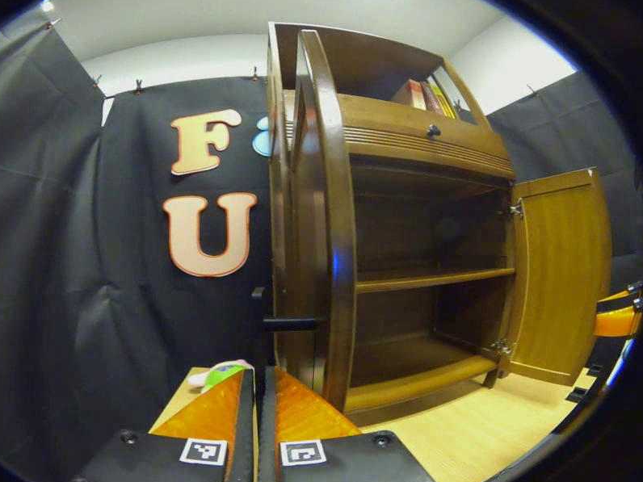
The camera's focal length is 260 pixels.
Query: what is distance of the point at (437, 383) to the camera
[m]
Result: Around 0.485 metres.
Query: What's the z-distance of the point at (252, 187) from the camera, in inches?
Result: Around 33.0 inches.
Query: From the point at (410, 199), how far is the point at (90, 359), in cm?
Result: Around 118.5 centimetres.
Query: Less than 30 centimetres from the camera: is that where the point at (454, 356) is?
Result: Nope.
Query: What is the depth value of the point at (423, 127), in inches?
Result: Around 17.6 inches.
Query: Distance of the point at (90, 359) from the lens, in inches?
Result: Around 18.1 inches.
